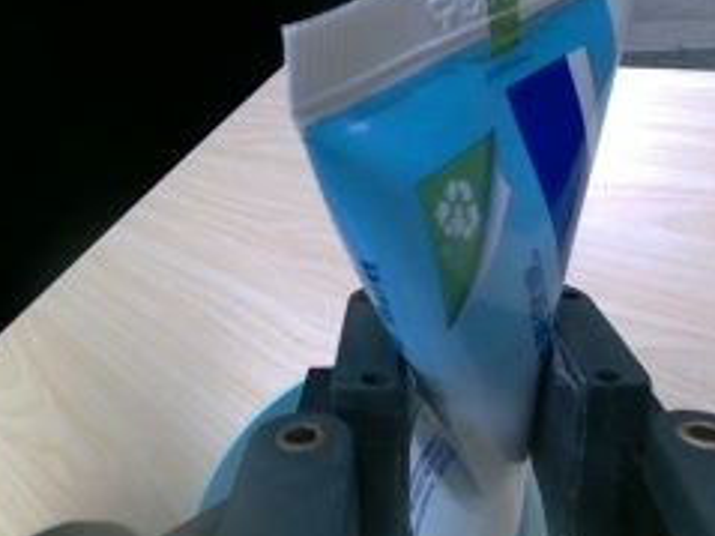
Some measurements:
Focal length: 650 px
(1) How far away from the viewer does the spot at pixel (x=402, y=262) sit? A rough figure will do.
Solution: 7 cm
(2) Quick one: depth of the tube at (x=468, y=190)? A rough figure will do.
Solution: 7 cm
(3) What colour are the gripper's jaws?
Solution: The gripper's jaws are a dark grey, almost black.
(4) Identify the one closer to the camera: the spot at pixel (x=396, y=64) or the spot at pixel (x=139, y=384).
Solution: the spot at pixel (x=396, y=64)
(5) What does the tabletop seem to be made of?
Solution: Light wood or wood-look laminate
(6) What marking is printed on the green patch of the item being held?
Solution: A white recycling symbol made of arrows
